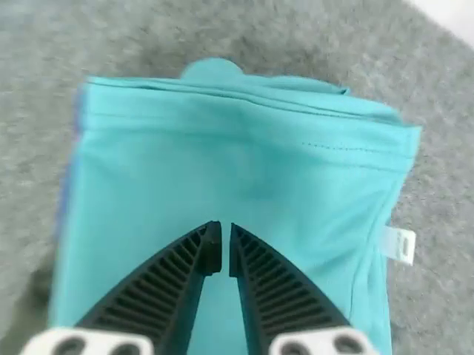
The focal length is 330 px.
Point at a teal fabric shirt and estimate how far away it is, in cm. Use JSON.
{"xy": [297, 160], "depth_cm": 19.8}
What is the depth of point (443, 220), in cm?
22.5
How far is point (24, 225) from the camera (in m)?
0.211
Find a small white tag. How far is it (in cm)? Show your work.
Location: (397, 243)
Edges: (380, 241), (414, 248)
Size in the image = sqrt((414 - 380)**2 + (248 - 241)**2) = 35 px
Physical size ~ 2.3 cm
Depth = focal length * physical size / size in the image = 330 * 2.3 / 35 = 21.7 cm
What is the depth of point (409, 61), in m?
0.242
